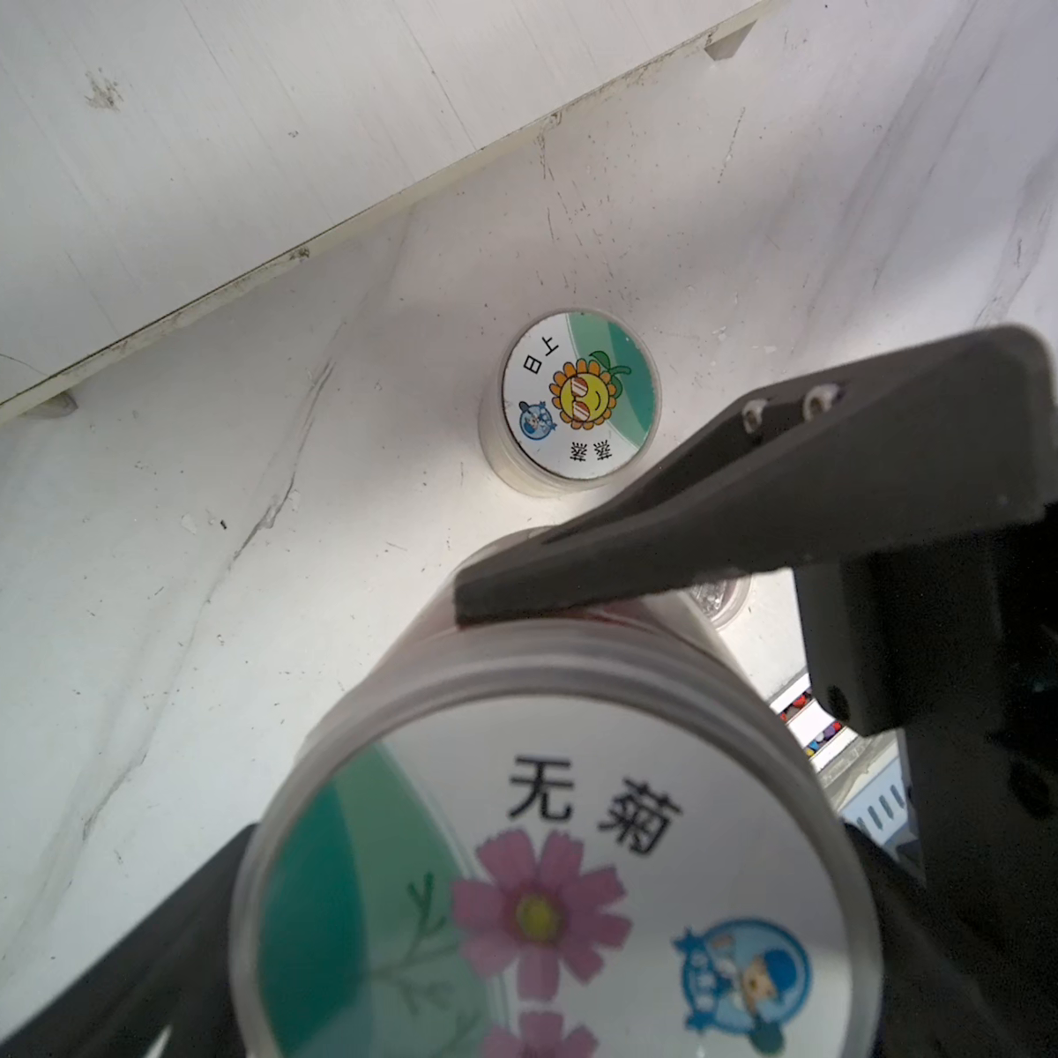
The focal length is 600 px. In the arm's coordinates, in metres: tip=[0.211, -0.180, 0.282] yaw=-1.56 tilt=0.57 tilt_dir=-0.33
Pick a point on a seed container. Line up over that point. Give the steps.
Seed container: at (547, 870)
Spot straight below the gripper: (555, 857)
Error right in the image ≈ -0.006 m
Error up in the image ≈ 0.011 m, after correcting for the viewing angle (in raw pixels, the point is below the landing spot)
Image right, in the arm's axes = (cos(yaw), sin(yaw)) = (cos(-1.56), sin(-1.56)) = (0.011, -1.000)
Image up, in the arm's axes = (-sin(yaw), cos(yaw)) = (1.000, 0.011)
Move = error right × image right + error up × image up = -0.006 × (0.011, -1.000) + 0.011 × (1.000, 0.011) = (0.011, 0.006) m
New position = tip + move = (0.211, -0.180) + (0.011, 0.006) = (0.222, -0.174) m
Length of the move = √(0.011² + 0.006²) = 0.013 m
Lined up to begin with (within 0.02 m)? 0.013 < 0.02, so yes
